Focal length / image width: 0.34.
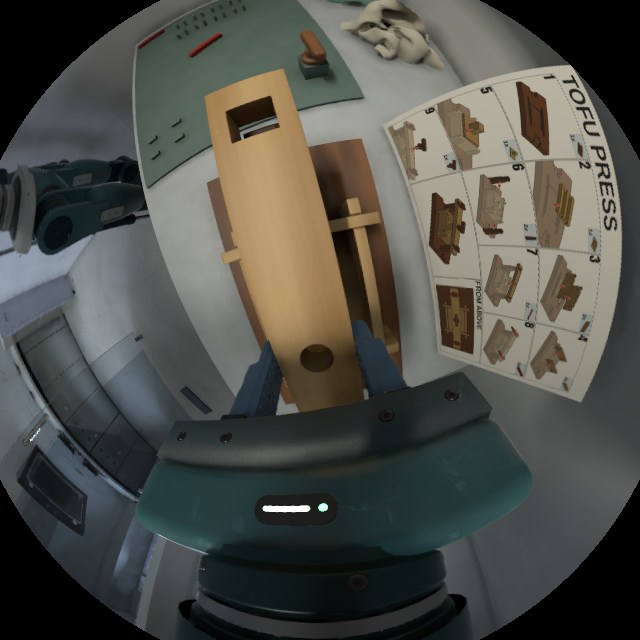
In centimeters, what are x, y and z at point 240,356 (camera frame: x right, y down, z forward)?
(-14.9, 6.8, 38.0)

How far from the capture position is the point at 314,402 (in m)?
0.147

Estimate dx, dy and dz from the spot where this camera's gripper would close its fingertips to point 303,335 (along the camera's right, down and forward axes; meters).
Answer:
(-0.007, -0.007, -0.026)

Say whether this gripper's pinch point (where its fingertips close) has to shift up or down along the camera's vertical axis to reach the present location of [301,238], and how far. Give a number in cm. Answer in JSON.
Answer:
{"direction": "up", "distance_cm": 5.8}

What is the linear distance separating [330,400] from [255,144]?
0.552ft

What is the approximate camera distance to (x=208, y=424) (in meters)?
0.064

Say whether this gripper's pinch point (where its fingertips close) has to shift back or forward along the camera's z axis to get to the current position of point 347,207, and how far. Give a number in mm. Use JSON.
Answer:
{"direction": "forward", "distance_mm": 42}

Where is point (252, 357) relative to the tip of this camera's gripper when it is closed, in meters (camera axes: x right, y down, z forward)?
(-0.122, 0.054, 0.229)

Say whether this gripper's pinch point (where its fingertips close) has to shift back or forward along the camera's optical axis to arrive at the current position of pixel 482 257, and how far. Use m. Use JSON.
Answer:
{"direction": "forward", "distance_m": 0.072}

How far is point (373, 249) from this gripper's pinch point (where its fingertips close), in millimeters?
180

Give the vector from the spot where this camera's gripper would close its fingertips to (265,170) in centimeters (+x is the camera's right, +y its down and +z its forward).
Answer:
(-2.6, -9.3, -6.2)

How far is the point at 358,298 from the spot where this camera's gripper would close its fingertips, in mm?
140

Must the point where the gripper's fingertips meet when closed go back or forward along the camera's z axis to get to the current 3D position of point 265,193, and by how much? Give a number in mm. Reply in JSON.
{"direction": "back", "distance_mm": 57}

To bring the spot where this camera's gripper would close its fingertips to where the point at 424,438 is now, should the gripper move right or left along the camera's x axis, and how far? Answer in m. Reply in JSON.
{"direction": "right", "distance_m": 0.029}

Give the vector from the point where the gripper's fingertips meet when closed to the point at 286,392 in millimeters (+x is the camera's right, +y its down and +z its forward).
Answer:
(-57, 112, 212)

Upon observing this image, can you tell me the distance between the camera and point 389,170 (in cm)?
26.1

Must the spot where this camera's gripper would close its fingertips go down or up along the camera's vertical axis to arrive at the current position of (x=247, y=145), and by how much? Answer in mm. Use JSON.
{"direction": "up", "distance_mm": 108}

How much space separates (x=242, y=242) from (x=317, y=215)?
4.2cm

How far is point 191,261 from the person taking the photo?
0.310m
